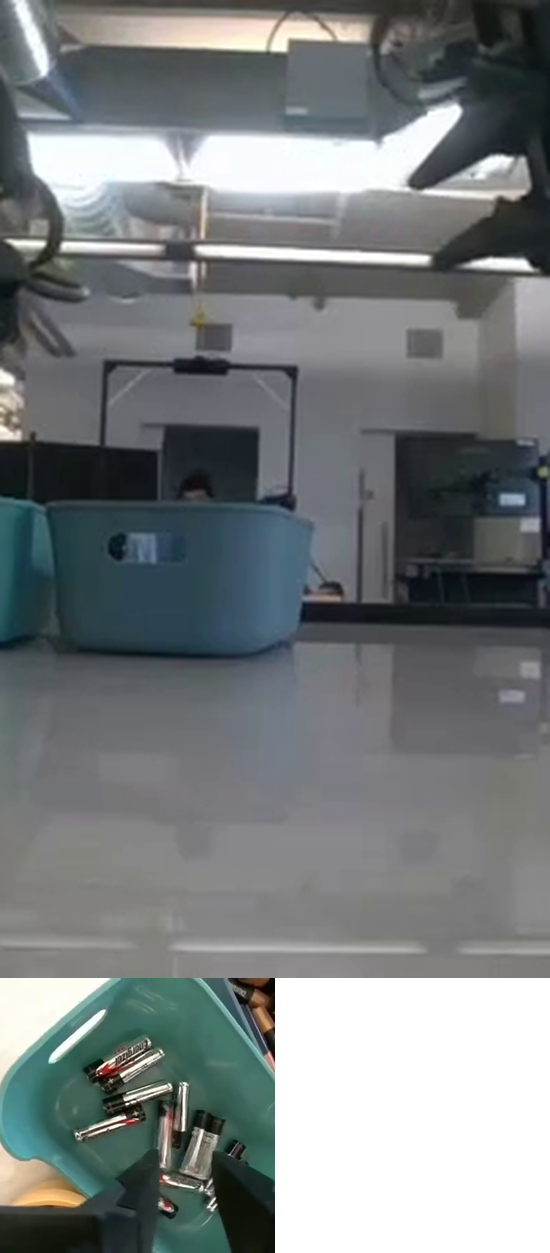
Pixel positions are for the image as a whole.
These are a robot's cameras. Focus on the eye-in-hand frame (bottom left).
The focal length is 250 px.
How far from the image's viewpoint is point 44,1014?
0.15 m

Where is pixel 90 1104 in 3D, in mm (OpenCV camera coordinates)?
(-26, -6, 139)

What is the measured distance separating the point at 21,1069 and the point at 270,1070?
0.10 m

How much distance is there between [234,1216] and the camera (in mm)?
69

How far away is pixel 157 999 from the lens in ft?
0.37

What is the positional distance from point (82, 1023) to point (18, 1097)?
0.04m

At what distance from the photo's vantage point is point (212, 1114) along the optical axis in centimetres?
16.0

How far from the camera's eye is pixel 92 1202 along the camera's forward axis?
6.3 centimetres

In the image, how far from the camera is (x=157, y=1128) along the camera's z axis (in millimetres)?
151

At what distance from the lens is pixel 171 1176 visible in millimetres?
153

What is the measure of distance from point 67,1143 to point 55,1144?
0.01 meters

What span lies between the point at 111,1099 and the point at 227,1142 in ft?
0.28

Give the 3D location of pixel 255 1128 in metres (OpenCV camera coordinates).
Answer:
(0.074, 0.008, 0.149)

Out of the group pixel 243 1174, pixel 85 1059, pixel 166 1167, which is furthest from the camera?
pixel 166 1167

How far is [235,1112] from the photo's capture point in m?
0.15

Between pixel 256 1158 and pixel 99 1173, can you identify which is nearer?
pixel 99 1173

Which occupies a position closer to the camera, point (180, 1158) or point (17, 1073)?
point (17, 1073)
